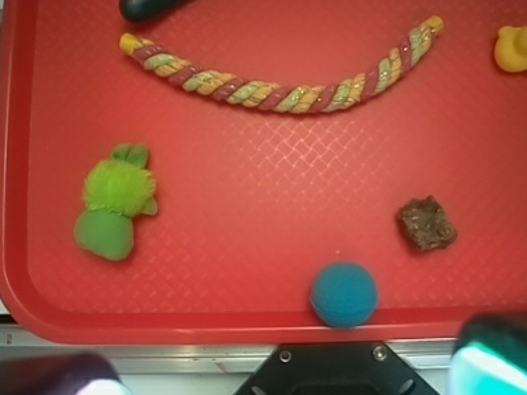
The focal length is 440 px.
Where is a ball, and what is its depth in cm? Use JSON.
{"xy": [343, 296], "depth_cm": 26.9}
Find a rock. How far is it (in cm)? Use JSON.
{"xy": [428, 225], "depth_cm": 28.5}
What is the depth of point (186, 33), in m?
0.30
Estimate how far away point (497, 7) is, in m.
0.31
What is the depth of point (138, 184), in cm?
27.9
